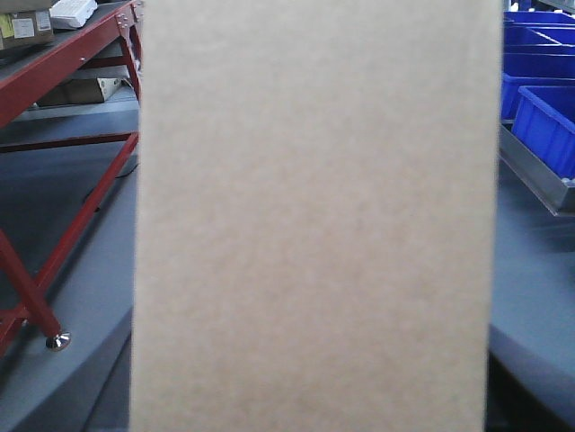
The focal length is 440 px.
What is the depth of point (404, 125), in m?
0.067
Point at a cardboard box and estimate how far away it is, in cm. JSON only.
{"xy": [314, 217], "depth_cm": 6.7}
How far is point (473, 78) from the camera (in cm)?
6.6
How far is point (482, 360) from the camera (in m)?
0.067
